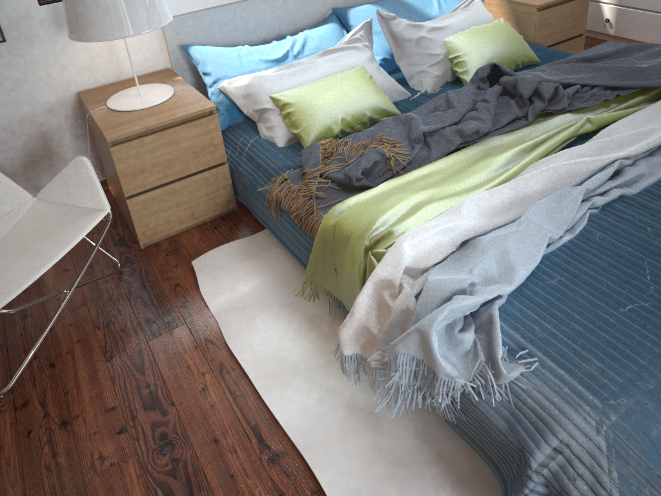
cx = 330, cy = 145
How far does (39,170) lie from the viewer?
102 inches

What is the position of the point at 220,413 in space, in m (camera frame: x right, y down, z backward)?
(-0.31, 0.75, -1.59)

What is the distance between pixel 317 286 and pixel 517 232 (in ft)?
2.20

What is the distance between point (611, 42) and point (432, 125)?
1.25m

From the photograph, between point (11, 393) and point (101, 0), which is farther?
point (101, 0)

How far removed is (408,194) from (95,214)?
108 centimetres

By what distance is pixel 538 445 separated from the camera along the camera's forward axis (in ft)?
3.83

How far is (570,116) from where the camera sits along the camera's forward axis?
7.12ft

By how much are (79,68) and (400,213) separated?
1660 millimetres

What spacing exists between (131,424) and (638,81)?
7.20 ft

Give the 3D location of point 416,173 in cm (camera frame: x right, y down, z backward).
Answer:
(29, 9, -189)

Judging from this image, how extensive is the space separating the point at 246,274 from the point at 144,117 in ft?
2.39

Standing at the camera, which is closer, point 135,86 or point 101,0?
point 101,0

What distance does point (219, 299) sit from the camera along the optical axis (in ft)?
6.48

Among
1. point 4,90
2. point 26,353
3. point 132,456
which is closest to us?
point 132,456

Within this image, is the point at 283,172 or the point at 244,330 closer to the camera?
the point at 244,330

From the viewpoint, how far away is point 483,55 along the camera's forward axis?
266 centimetres

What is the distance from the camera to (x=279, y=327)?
5.96 feet

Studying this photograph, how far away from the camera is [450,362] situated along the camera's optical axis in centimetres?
130

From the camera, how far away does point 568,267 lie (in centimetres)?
154

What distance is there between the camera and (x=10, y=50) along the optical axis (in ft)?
7.70

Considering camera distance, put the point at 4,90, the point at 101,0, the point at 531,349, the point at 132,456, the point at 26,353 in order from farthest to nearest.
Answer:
the point at 4,90
the point at 101,0
the point at 26,353
the point at 132,456
the point at 531,349

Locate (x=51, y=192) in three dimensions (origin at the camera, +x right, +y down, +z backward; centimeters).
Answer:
(-104, 17, -209)
